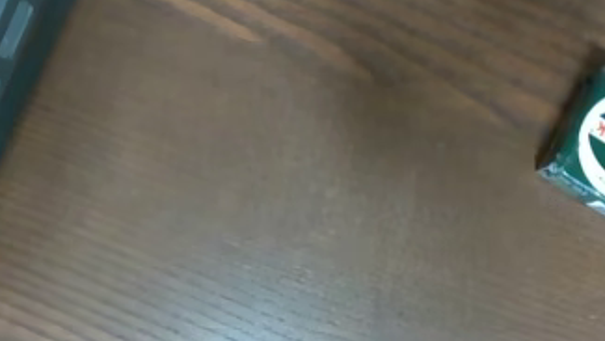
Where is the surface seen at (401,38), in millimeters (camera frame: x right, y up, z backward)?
(53, 70, -320)

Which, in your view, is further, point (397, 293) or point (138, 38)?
point (138, 38)

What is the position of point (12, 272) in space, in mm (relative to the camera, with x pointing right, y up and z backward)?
(-145, -52, -322)

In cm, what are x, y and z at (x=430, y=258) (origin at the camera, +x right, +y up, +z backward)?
(6.7, -4.5, -30.7)

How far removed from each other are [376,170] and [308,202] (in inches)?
1.55

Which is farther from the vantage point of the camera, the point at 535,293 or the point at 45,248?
the point at 45,248

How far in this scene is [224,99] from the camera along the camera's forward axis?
0.32 m

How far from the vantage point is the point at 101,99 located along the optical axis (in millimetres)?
328

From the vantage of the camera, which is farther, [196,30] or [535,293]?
[196,30]

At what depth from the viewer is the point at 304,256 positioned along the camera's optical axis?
31.2 cm

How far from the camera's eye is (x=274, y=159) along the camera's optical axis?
1.044 feet

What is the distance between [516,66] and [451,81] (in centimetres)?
3.6

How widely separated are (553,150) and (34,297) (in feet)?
0.90

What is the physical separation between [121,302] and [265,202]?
0.09 meters

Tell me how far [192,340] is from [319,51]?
0.16 m

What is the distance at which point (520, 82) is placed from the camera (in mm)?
312

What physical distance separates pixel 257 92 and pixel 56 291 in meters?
0.14

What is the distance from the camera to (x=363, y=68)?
1.048 feet

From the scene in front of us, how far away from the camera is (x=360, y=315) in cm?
30.7

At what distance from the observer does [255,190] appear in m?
0.32

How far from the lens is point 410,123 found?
1.032 feet
